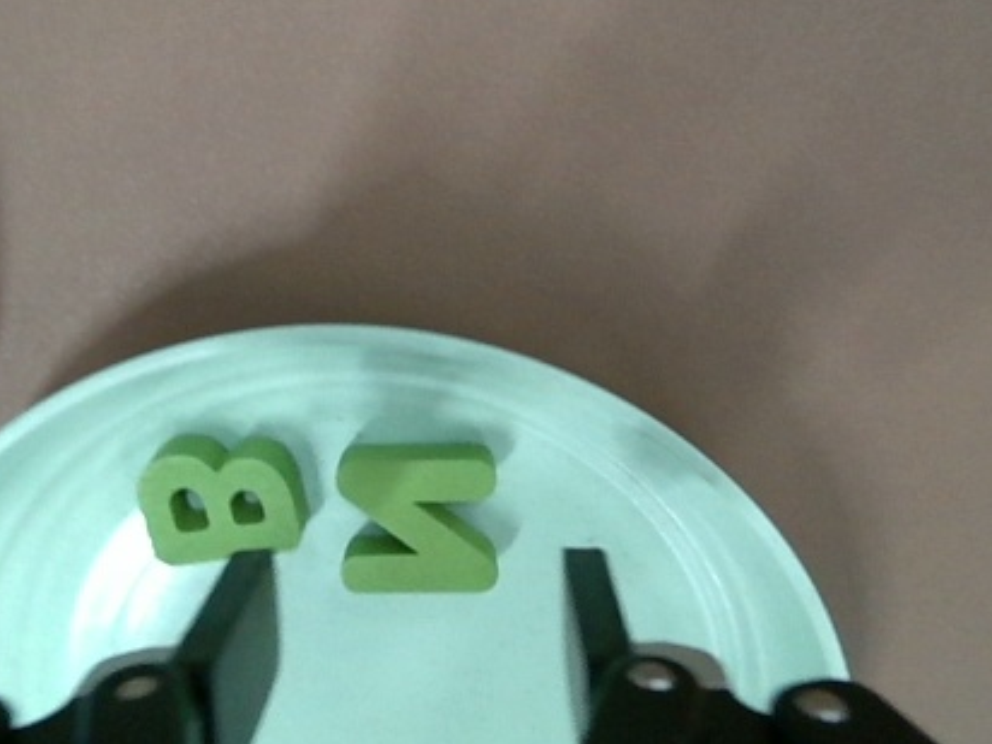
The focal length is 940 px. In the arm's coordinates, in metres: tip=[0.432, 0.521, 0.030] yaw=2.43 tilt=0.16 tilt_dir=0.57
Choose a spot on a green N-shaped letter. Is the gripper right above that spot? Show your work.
Green N-shaped letter: pixel (429, 550)
Spot straight below the gripper: (428, 527)
Error right in the image ≈ 0.001 m
Error up in the image ≈ -0.006 m
Image right, in the arm's axes = (cos(yaw), sin(yaw)) = (cos(2.43), sin(2.43)) = (-0.757, 0.653)
Image up, in the arm's axes = (-sin(yaw), cos(yaw)) = (-0.653, -0.757)
Move = error right * image right + error up * image up = 0.001 * (-0.757, 0.653) + (-0.006) * (-0.653, -0.757) = (0.003, 0.005) m
Target = tip + move = (0.432, 0.521) + (0.003, 0.005) = (0.435, 0.526) m
Length of the move = sqrt(0.003^2 + 0.005^2) = 0.006 m
Lined up (within 0.02 m)? 0.006 < 0.02, so yes
